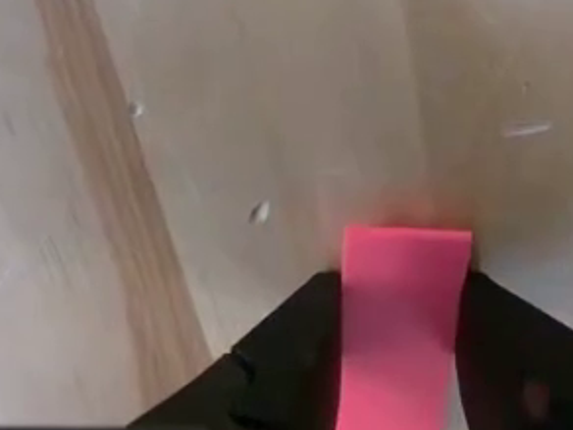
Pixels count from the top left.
What's the distance between the point at (x=517, y=317) and the point at (x=50, y=338)? [cm]
8.0
Camera-to-point at (x=334, y=216) range? [cm]
9.9
Estimate depth: the point at (x=244, y=50). [cm]
8.9
What's the spatial distance between the point at (x=244, y=50) and the point at (x=334, y=216)? [cm]
2.9
How much distance separates the camera from the point at (x=73, y=152)? [cm]
10.0
